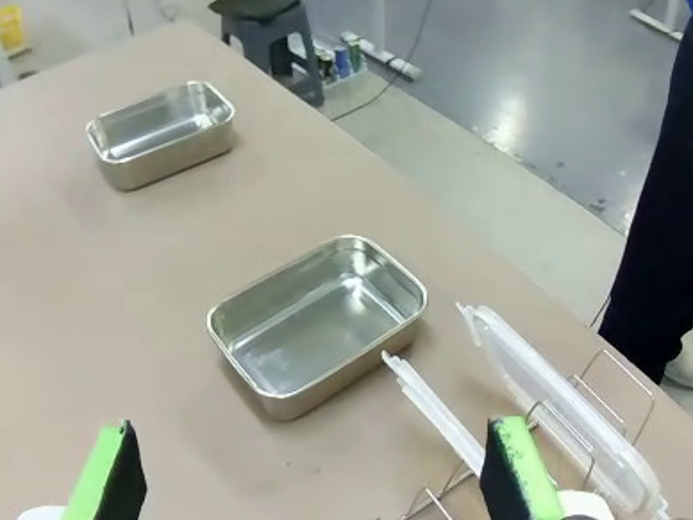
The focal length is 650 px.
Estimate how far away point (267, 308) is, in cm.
63.6
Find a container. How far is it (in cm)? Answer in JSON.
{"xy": [309, 327], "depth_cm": 63.4}
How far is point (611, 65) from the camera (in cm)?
265.2
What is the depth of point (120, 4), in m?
3.398
